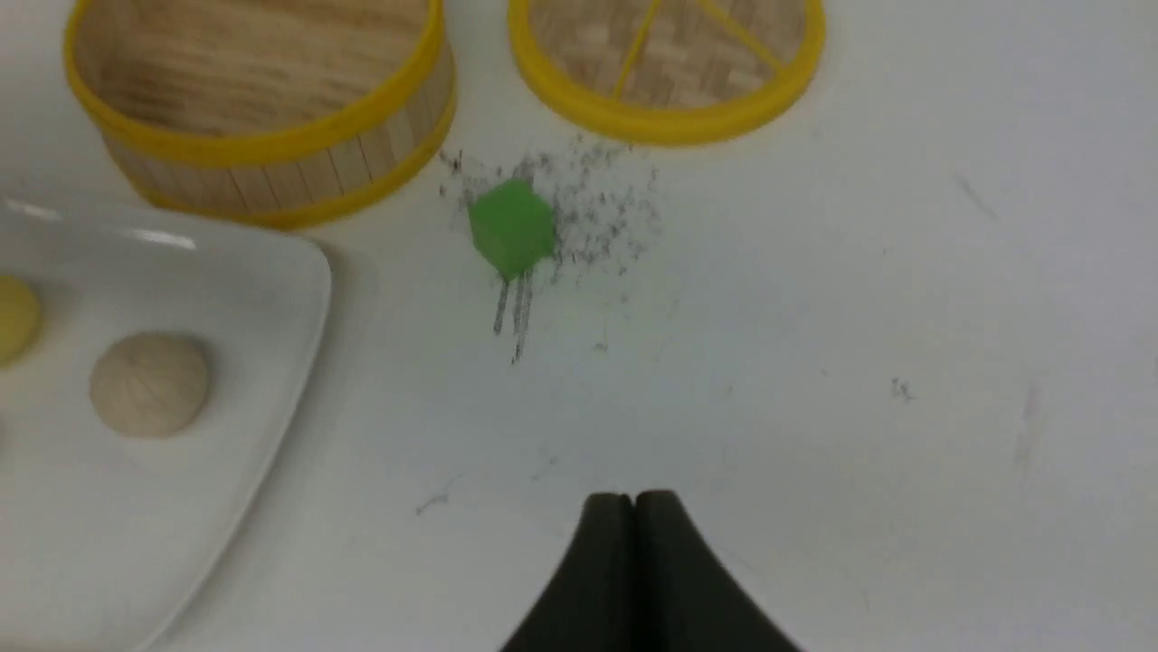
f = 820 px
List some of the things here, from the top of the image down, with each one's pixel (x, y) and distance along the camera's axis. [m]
- yellow round object: [662, 72]; 0.523 m
- bamboo steamer basket: [284, 114]; 0.497 m
- green block: [513, 228]; 0.443 m
- yellow round object: [20, 309]; 0.421 m
- white tray: [106, 538]; 0.384 m

